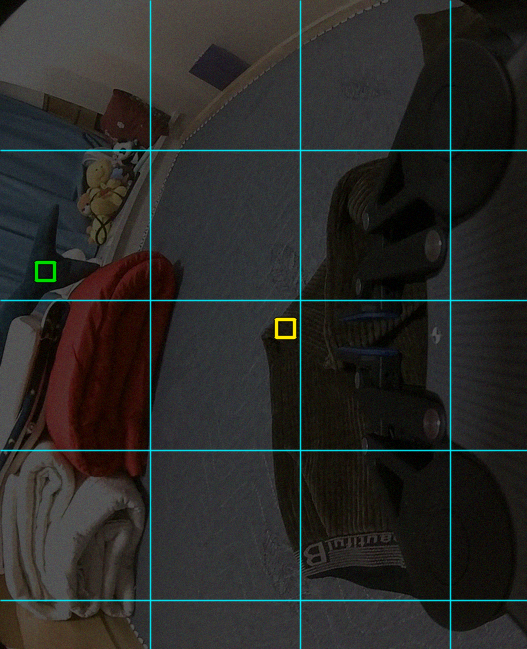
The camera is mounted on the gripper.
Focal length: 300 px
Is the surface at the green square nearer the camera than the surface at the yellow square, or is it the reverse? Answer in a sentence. Comparing the surface at the green square and the surface at the yellow square, the smaller distance from the camera belongs to the surface at the yellow square.
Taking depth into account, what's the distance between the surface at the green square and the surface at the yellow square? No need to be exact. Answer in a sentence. The distance of the surface at the green square from the surface at the yellow square is about 71 cm.
